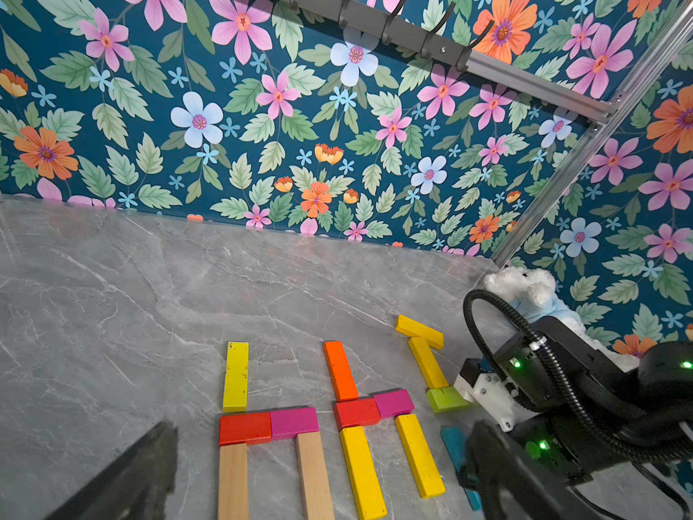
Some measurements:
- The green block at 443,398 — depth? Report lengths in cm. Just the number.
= 47.7
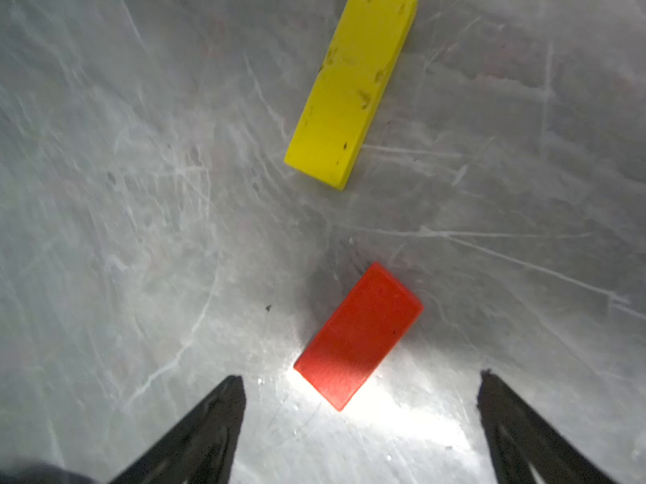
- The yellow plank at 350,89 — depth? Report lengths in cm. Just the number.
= 12.1
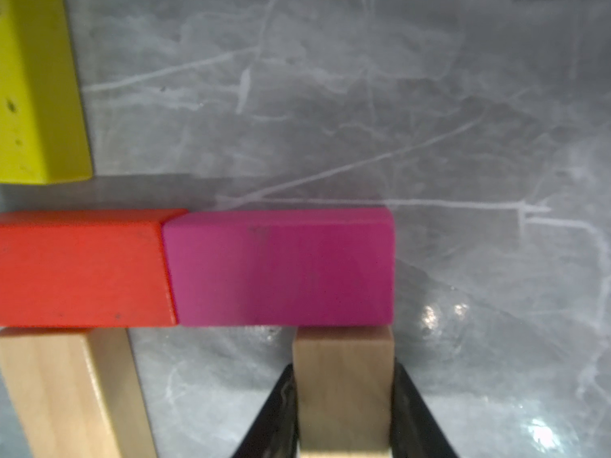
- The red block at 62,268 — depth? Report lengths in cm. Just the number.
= 8.0
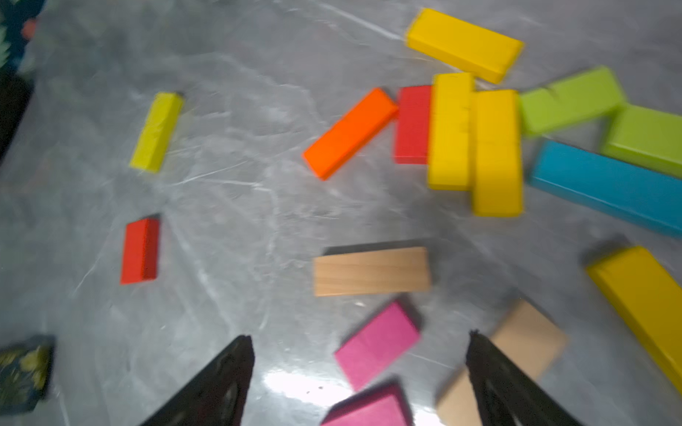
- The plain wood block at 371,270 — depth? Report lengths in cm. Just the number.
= 19.0
